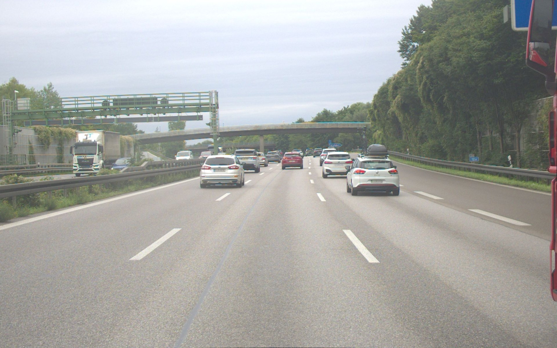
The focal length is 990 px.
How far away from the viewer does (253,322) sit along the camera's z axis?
9114 mm

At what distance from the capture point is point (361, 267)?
44.5 feet

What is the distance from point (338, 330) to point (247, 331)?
32.0 inches

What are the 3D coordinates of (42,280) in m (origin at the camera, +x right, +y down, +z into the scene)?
(-2.82, 1.31, 11.96)

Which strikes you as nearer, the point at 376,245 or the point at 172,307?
the point at 172,307

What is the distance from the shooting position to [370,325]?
887 centimetres

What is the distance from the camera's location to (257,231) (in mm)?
19309

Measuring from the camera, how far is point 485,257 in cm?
1492

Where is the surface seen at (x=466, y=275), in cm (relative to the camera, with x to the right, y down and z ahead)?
(242, 133, 1268)

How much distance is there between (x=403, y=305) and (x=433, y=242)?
23.9 feet

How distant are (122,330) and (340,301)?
104 inches

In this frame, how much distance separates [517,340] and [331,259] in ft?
21.0

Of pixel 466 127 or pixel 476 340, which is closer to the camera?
pixel 476 340

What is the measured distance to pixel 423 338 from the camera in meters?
8.30

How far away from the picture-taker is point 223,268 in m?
13.4

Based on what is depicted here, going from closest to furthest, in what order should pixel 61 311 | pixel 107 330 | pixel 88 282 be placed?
pixel 107 330 → pixel 61 311 → pixel 88 282

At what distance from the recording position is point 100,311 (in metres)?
9.60

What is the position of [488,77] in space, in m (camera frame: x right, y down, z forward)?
(12.61, -5.48, 59.15)

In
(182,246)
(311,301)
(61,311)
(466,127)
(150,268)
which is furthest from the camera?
(466,127)

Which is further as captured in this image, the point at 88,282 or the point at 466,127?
the point at 466,127

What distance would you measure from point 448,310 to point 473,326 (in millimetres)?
860

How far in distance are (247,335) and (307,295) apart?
2367 millimetres

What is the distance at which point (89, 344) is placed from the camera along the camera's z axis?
312 inches
